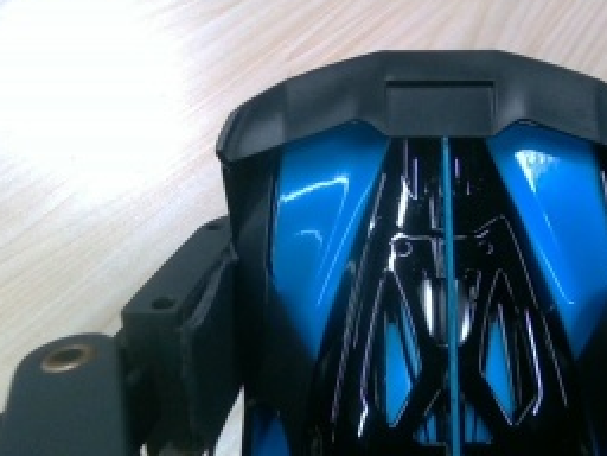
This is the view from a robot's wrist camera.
Need depth of the spot at pixel (489, 331) from the camera. Give it in m. A rough figure will do. Answer: 0.07 metres
Estimate the camera's range to the spot at pixel (304, 176). Give it in m. A rough figure will do. Answer: 0.08 metres
Estimate the true distance between the spot at pixel (226, 447) and the spot at pixel (326, 13). Give it in m. A rough figure will do. Answer: 0.24 metres
In terms of depth, which comes first from the camera: the spot at pixel (226, 447) or the spot at pixel (326, 13)? Answer: the spot at pixel (226, 447)
Find the distance between the spot at pixel (304, 176) and the spot at pixel (449, 129). Give it in m. A rough figure will do. Answer: 0.02 metres
Please report the distance between the lens and the spot at pixel (603, 314). Give it in m. A rough figure will do. Answer: 0.07 metres
